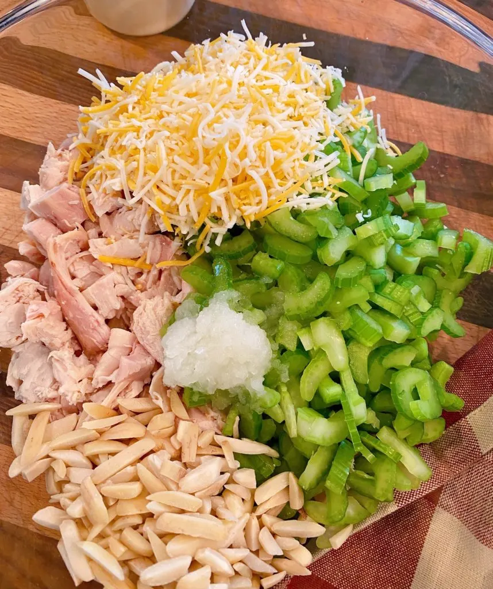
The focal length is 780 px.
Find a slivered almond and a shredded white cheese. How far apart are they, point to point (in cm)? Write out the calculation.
Slivered almond: pixel (192, 526), depth ≈ 23.4 cm
Shredded white cheese: pixel (214, 136), depth ≈ 24.8 cm
Gap in the image plane ≈ 12.1 cm
Depth gap = 24.8 - 23.4 = 1.4 cm
Straight-line distance = sqrt(gap in the image plane^2 + depth gap^2) = sqrt(12.1^2 + 1.4^2) = 12.2 cm
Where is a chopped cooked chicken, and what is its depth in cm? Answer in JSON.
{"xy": [74, 298], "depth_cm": 26.7}
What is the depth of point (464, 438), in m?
0.267
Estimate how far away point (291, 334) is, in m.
0.256
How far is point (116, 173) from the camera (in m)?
0.262
